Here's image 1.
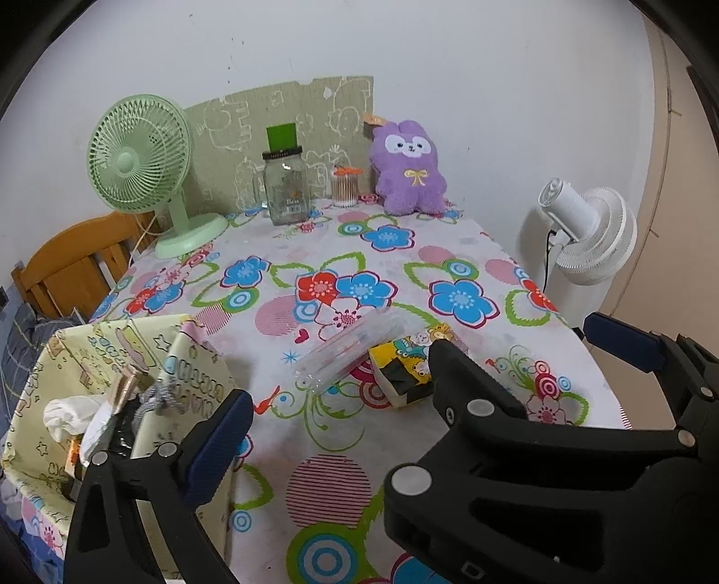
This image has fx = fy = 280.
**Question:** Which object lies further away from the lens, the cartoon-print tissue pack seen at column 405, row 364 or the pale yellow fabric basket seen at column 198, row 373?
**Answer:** the cartoon-print tissue pack

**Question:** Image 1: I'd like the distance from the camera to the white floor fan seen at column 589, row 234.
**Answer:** 19in

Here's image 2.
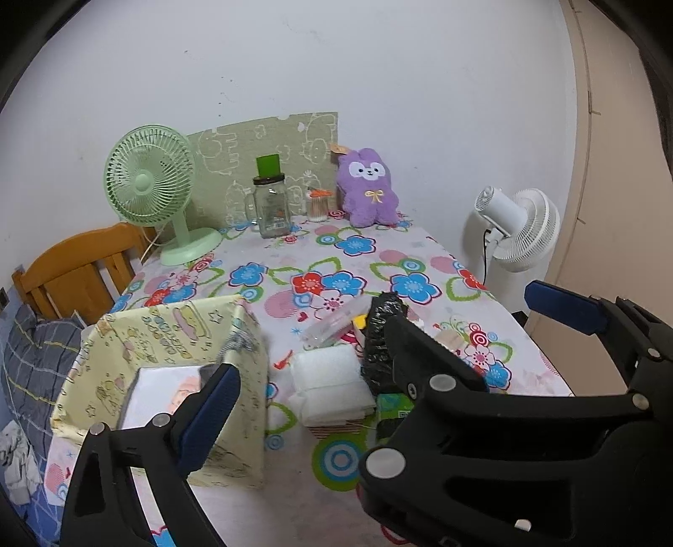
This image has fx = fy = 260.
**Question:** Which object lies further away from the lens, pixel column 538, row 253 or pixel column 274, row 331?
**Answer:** pixel column 538, row 253

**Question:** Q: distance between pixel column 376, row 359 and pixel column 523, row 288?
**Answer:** 51in

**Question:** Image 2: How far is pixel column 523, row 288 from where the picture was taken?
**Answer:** 44in

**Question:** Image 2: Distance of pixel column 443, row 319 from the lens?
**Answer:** 13in

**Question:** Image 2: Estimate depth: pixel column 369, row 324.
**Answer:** 10in

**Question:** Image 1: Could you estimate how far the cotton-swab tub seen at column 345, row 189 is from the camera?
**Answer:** 20in

